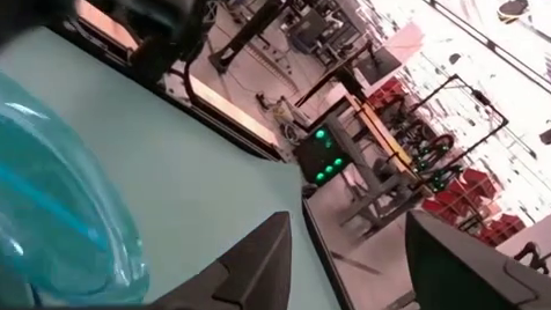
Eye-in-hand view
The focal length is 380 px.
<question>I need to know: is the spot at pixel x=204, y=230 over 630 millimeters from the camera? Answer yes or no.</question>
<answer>No.</answer>
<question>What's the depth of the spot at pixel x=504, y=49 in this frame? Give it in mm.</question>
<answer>3884 millimeters.</answer>
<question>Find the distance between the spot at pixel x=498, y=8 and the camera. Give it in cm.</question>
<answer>382.6 centimeters.</answer>
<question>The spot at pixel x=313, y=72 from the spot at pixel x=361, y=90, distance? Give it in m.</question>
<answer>0.925 meters.</answer>
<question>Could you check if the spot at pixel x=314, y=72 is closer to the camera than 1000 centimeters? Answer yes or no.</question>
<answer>Yes.</answer>
